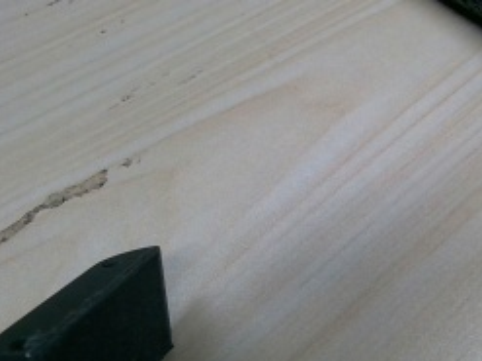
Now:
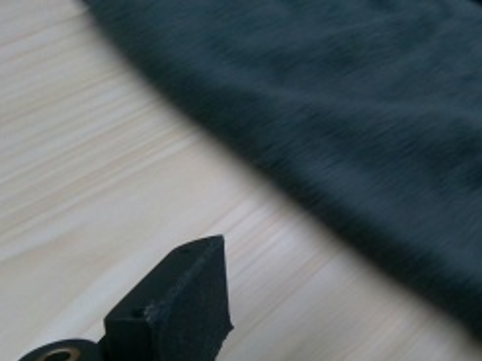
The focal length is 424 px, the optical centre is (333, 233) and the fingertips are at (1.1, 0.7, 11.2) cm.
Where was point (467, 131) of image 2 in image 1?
out of view
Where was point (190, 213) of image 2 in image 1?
[420, 64]
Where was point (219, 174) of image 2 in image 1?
[442, 28]
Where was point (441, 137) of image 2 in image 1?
out of view
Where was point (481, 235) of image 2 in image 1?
out of view
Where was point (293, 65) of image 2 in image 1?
out of view
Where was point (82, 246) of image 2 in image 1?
[315, 92]
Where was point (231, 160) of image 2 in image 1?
[451, 16]
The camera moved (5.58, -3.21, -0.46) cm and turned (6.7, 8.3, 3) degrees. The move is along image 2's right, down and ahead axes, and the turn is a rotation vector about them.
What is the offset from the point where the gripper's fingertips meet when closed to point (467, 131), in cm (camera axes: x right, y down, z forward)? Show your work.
Match in image 1: out of view, so can't triangulate
Depth ≈ 17.2 cm
Right of the camera = (x - centre x) · depth / focal length = (467 - 333) · 17.2 / 424 = 5.4 cm
Down from the camera = (y - centre y) · depth / focal length = (131 - 233) · 17.2 / 424 = -4.1 cm
Offset = (right, down, depth) - fingertips = (5.4, -4.1, 17.2) - (1.1, 0.7, 11.2) = (4.3, -4.8, 6.0) cm
Between the fingers? no
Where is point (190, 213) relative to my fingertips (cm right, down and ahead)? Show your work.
Match in image 1: (420, 64)
Lens distortion: small
Corrected for the turn = (420, 64) rotated by (-6.7, -8.3, -3) degrees = (348, 119)
Shift in x = 348 - 190 = 158 px
Pixels from centre = 348 - 333 = 15 px
Depth = (focal length · move right - pixels from centre · move ahead) / shift = (424 · 5.58 - 15 · (-0.46)) / 158 = (2365.92 - (-6.9)) / 158 = 2372.82 / 158 = 15.0 cm
Right of the camera = (x - centre x) · depth / focal length = (190 - 333) · 15.0 / 424 = -5.1 cm
Down from the camera = (y - centre y) · depth / focal length = (213 - 233) · 15.0 / 424 = -0.7 cm
Offset = (right, down, depth) - fingertips = (-5.1, -0.7, 15.0) - (1.1, 0.7, 11.2) = (-6.2, -1.4, 3.8) cm
Between the fingers? no
